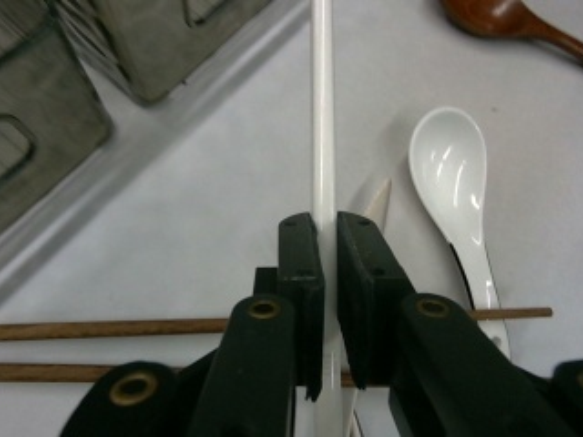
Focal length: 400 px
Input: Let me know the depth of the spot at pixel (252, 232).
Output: 7.5 inches from the camera.
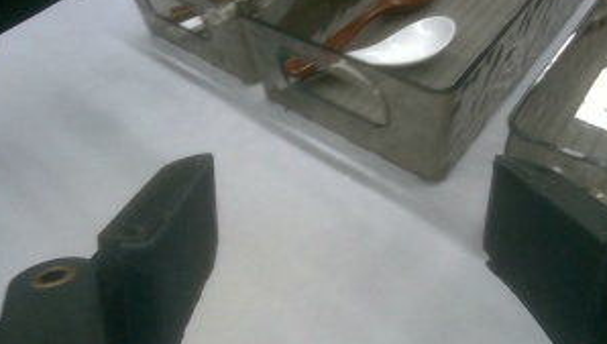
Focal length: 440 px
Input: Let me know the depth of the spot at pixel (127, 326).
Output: 2.7 inches from the camera.
